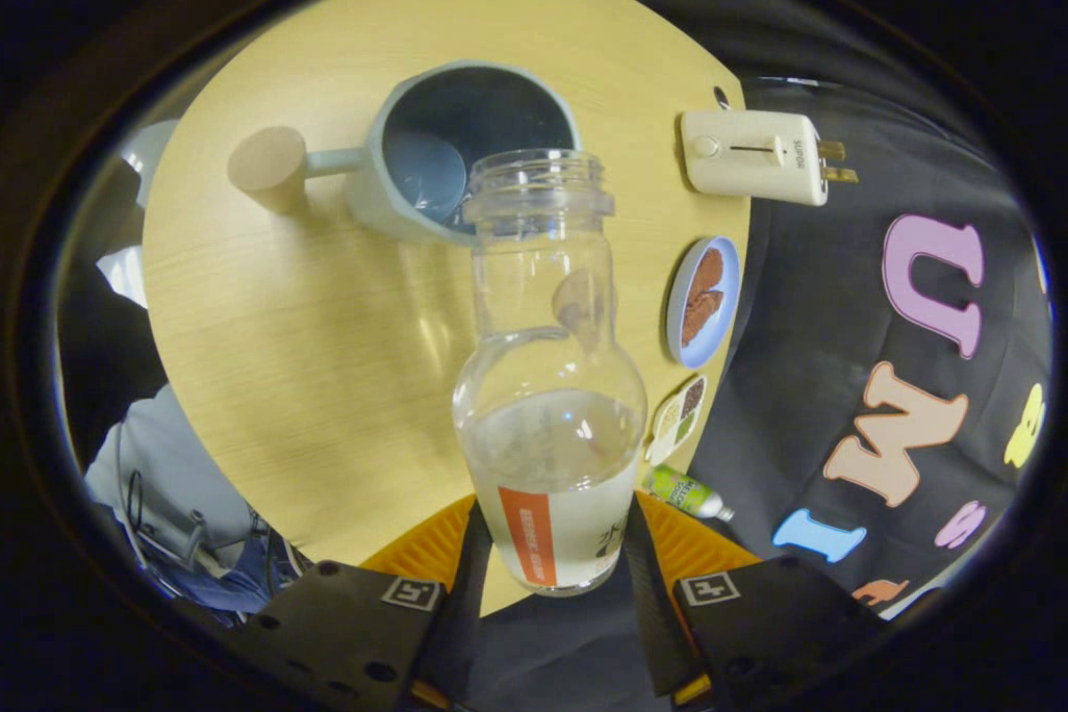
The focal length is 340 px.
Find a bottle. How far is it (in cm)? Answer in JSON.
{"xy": [551, 392], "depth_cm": 8.6}
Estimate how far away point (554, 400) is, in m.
0.086
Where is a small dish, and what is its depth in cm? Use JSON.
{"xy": [690, 353], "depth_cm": 45.0}
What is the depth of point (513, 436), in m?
0.087
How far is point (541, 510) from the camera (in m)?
0.092
